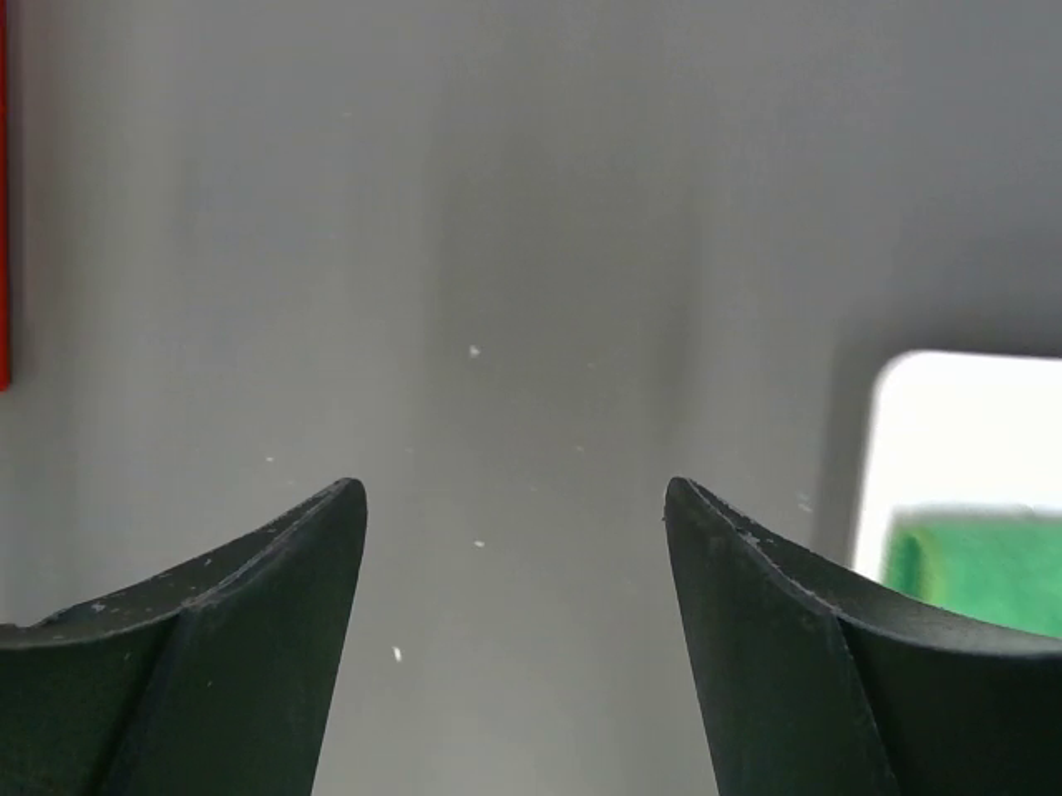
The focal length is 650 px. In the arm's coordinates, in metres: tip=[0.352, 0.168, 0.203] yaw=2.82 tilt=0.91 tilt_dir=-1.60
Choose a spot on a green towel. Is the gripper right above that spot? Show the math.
Green towel: at (989, 567)
Where the gripper would land: (648, 440)
Error right in the picture ≈ 0.138 m
Error up in the picture ≈ -0.043 m
Picture right, in the arm's axes = (cos(yaw), sin(yaw)) = (cos(2.82), sin(2.82)) = (-0.949, 0.316)
Picture up, in the arm's axes = (-sin(yaw), cos(yaw)) = (-0.316, -0.949)
Move = error right × picture right + error up × picture up = 0.138 × (-0.949, 0.316) + (-0.043) × (-0.316, -0.949) = (-0.117, 0.084) m
Goal = tip + move = (0.352, 0.168) + (-0.117, 0.084) = (0.235, 0.252) m
Length of the move = √((-0.117)² + 0.084²) = 0.144 m
Lined up (within 0.02 m)? 0.144 ≥ 0.02, so no
